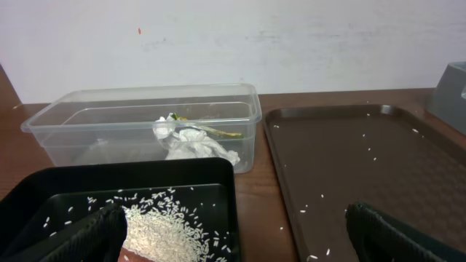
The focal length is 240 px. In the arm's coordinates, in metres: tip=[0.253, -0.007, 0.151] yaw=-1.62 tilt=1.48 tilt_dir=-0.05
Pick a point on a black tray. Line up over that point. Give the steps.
Black tray: at (57, 188)
Where the gripper would land: below the image
Offset right in the image ≈ -0.249 m
Offset up in the image ≈ 0.172 m
Image right, in the arm's axes = (cos(yaw), sin(yaw)) = (cos(-1.62), sin(-1.62)) = (-0.049, -0.999)
Image up, in the arm's axes = (-sin(yaw), cos(yaw)) = (0.999, -0.049)
Move = offset right × image right + offset up × image up = -0.249 × (-0.049, -0.999) + 0.172 × (0.999, -0.049) = (0.184, 0.240) m
Goal = tip + move = (0.253, -0.007) + (0.184, 0.240) = (0.437, 0.233) m
Length of the move = √(0.184² + 0.240²) = 0.302 m
Lined up before the move (within 0.02 m)? 0.302 ≥ 0.02, so no
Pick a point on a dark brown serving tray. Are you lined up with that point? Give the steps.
Dark brown serving tray: at (403, 175)
Where the gripper would land: below the image
Offset right in the image ≈ 0.242 m
Offset up in the image ≈ 0.192 m
Image right, in the arm's axes = (cos(yaw), sin(yaw)) = (cos(-1.62), sin(-1.62)) = (-0.049, -0.999)
Image up, in the arm's axes = (-sin(yaw), cos(yaw)) = (0.999, -0.049)
Move = offset right × image right + offset up × image up = 0.242 × (-0.049, -0.999) + 0.192 × (0.999, -0.049) = (0.180, -0.251) m
Goal = tip + move = (0.253, -0.007) + (0.180, -0.251) = (0.433, -0.258) m
Length of the move = √(0.180² + (-0.251)²) = 0.309 m
Lined up (within 0.02 m)? 0.309 ≥ 0.02, so no
